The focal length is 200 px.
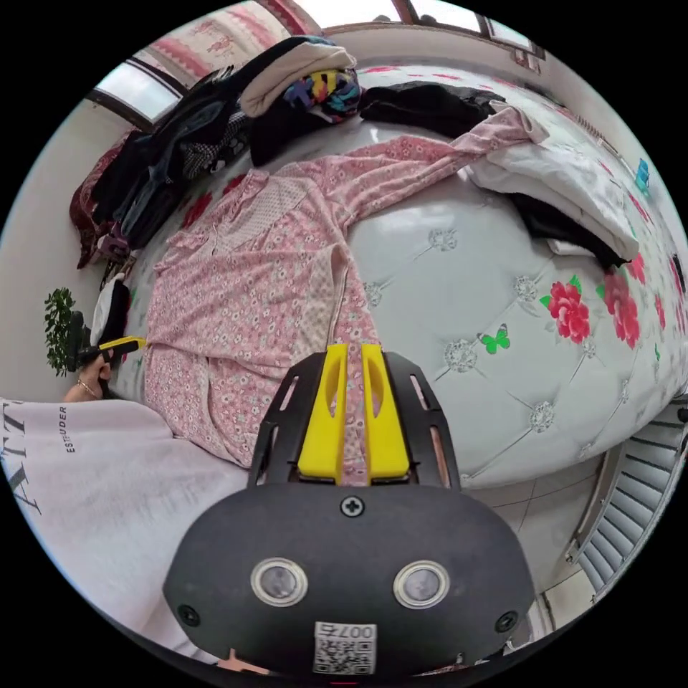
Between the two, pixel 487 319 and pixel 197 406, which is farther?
pixel 197 406

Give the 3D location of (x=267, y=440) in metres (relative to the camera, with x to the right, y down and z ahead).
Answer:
(-0.029, 0.033, 0.066)

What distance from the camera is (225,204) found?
0.998 ft

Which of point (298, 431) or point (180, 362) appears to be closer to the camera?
point (298, 431)

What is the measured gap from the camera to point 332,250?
0.720 feet

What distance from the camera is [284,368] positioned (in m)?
0.226

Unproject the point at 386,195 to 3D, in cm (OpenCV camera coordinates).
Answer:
(5.2, -20.2, 21.3)

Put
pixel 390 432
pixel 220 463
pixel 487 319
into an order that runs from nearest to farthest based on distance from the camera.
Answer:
pixel 390 432
pixel 487 319
pixel 220 463

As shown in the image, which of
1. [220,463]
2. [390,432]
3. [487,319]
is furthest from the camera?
[220,463]

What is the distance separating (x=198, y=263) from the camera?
0.319m

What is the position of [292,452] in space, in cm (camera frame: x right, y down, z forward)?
(-1.9, 3.5, 6.3)

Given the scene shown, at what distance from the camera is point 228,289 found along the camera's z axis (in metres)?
0.277

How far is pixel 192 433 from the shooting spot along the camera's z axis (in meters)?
0.267

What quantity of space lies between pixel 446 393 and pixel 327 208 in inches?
10.62

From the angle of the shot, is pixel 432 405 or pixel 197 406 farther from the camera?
pixel 197 406

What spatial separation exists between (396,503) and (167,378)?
45.2cm

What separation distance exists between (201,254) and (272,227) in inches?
7.48

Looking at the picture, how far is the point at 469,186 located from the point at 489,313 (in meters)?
0.194

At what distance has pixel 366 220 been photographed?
0.229m

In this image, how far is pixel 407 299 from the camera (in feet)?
0.665

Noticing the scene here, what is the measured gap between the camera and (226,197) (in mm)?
307

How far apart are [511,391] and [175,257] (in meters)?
0.658

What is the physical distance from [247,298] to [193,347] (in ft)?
0.446
